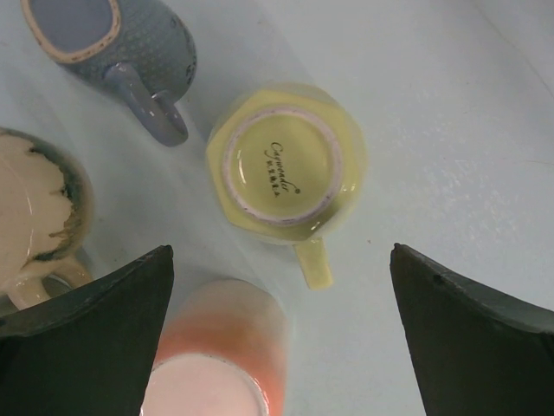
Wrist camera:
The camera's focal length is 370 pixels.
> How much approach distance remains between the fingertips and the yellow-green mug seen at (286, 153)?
3.2 centimeters
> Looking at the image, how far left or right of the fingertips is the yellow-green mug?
right by 0.2 centimeters
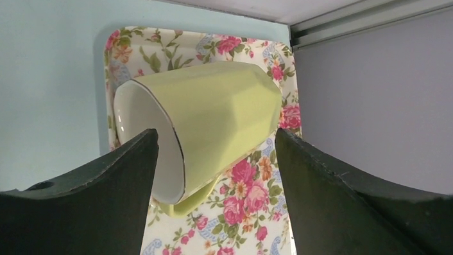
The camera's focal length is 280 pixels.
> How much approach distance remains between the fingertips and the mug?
2.2 centimeters
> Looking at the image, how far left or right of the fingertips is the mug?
left by 0.4 centimeters
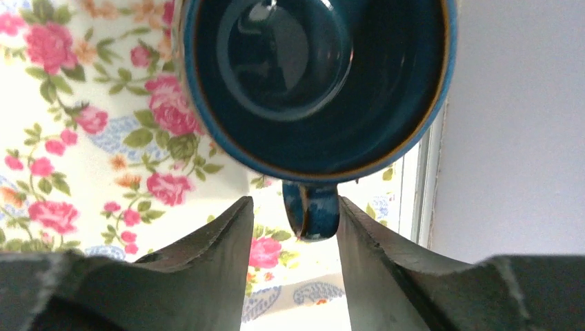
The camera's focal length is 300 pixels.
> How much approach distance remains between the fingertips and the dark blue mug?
2.9 centimeters
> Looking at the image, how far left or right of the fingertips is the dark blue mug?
right by 0.9 centimeters
